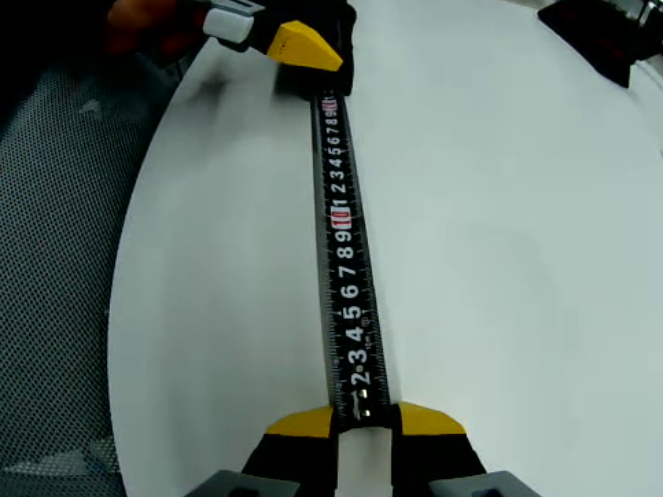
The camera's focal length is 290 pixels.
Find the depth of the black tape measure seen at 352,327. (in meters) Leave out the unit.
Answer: 0.12
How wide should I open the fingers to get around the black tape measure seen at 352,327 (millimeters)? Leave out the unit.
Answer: 22
